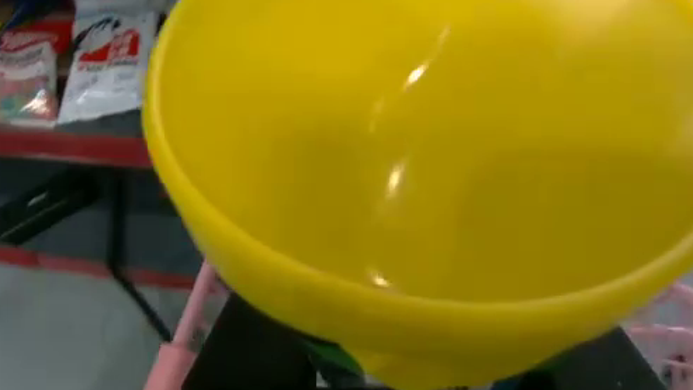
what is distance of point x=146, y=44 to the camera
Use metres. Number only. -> 0.613
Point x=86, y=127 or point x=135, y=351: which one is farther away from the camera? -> point x=135, y=351
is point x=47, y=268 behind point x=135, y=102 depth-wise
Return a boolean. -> true
